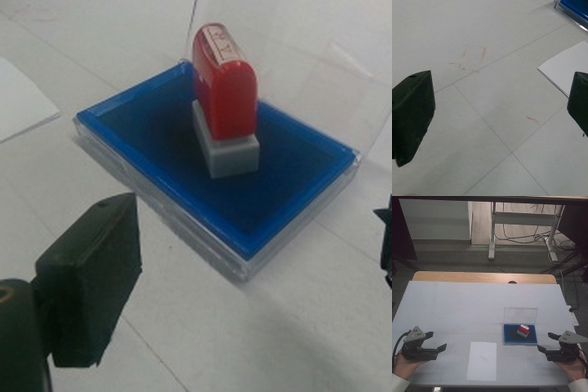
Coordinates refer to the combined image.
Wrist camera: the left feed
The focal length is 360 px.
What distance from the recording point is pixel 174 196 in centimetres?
16.5

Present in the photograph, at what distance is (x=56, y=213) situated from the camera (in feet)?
0.599

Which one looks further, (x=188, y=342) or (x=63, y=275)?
(x=188, y=342)

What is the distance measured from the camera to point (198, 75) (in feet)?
0.569

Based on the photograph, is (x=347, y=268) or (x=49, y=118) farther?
(x=49, y=118)

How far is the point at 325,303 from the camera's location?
0.462 ft

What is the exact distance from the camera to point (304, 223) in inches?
6.47

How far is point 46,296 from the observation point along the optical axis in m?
0.070

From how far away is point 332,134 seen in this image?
20.9 centimetres

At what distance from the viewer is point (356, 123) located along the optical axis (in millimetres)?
210

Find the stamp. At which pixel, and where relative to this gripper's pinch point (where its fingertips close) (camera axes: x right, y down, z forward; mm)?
(224, 87), offset (-8, -51, 36)

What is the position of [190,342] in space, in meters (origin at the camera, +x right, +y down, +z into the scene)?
(-0.002, 0.055, 0.135)

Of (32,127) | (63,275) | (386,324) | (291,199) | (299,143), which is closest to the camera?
(63,275)

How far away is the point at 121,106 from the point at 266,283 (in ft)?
0.432

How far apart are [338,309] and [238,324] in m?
0.041

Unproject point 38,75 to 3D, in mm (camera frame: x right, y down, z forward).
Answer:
(-115, -88, 271)

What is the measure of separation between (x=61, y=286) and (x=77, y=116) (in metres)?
0.157

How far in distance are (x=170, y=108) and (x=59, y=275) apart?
0.511 ft
